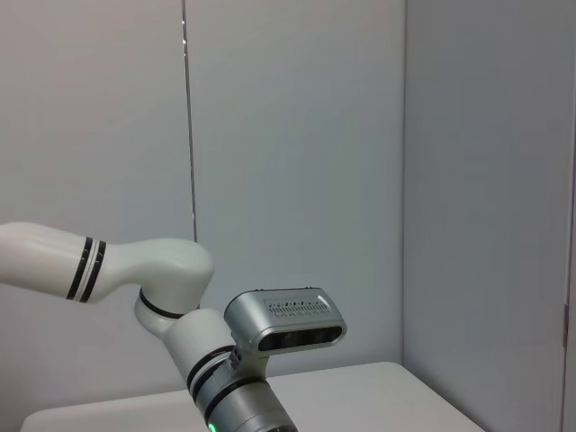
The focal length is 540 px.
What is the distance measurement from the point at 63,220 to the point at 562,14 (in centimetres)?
67.6

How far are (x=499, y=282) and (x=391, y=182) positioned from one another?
0.295 metres

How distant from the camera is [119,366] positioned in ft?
2.730

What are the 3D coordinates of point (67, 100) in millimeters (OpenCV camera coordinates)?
(-314, -162, 762)

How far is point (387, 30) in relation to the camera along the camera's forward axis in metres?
0.884

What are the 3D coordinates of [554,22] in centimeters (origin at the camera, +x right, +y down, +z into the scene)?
(27.1, -20.2, 57.1)

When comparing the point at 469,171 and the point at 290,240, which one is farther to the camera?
the point at 290,240

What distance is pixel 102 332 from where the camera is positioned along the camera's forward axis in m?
0.818

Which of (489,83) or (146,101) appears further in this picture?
(146,101)

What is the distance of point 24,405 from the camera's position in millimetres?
801

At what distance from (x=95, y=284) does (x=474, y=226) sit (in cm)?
48.5

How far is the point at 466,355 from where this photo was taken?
2.500 ft

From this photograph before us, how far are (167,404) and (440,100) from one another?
596mm

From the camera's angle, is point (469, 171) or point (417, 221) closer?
point (469, 171)

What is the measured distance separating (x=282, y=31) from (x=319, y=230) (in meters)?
0.318

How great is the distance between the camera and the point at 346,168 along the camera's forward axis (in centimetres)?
89.7

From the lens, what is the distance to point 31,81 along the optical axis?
2.447 ft

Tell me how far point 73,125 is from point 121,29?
15.0 centimetres

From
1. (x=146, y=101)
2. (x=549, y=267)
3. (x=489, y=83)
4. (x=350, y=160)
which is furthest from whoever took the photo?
(x=350, y=160)

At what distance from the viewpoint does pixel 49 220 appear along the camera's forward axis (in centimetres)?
77.7

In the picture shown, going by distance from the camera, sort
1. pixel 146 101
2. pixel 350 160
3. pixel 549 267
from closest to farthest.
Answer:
pixel 549 267, pixel 146 101, pixel 350 160

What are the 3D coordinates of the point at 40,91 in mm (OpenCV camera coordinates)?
(-345, -172, 751)

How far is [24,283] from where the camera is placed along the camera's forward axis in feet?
1.470
